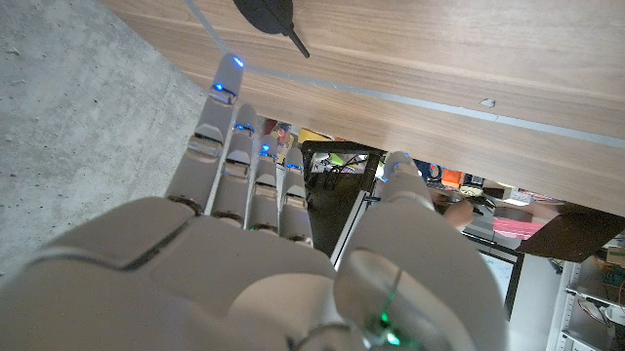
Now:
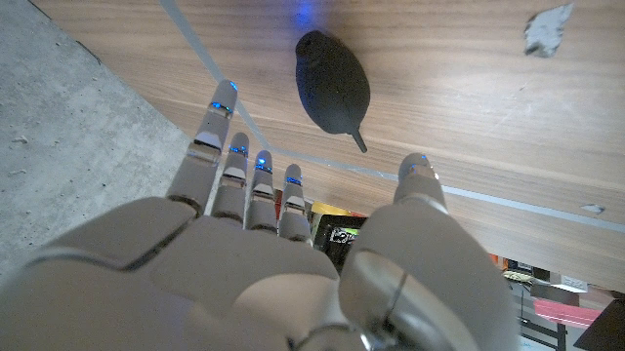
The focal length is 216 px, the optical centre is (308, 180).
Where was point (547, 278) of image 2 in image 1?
[501, 195]
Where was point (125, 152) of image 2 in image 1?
[108, 71]
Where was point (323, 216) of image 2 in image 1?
[304, 142]
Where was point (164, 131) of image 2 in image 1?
[142, 51]
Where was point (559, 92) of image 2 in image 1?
out of view
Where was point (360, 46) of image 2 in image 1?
out of view
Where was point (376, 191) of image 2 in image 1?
[337, 106]
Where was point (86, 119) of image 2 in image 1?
[65, 34]
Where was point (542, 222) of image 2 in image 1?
[464, 124]
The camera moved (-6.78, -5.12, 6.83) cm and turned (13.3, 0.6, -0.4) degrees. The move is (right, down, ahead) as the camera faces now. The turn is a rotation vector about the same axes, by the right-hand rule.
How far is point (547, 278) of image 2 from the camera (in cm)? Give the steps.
In image 1: (501, 195)
Lens distortion: small, but non-square pixels can throw off triangulation
Depth by eye ~ 67.4 cm
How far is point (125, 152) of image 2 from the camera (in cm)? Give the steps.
In image 1: (108, 71)
Lens distortion: small, but non-square pixels can throw off triangulation
Depth by eye ~ 37.6 cm
